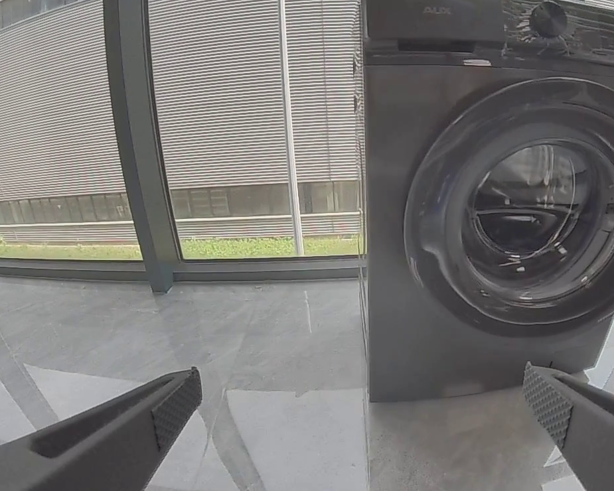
Checking: how far is the spot at pixel (215,18) from my camera right now?
Answer: approx. 100 cm
From the camera, how far is the spot at pixel (248,127)?
Answer: approx. 115 cm
Which is more close to camera, the spot at pixel (202,348) or the spot at pixel (143,314)?
Answer: the spot at pixel (202,348)
From where the camera stands, is the spot at pixel (163,277) or the spot at pixel (428,74) closer?
Answer: the spot at pixel (428,74)
I'd like to know the distance between the spot at pixel (316,105) and the spot at pixel (202,348).
Answer: approx. 85 cm
What's the z-distance of the spot at pixel (316,105) from the camera?
Answer: approx. 110 cm
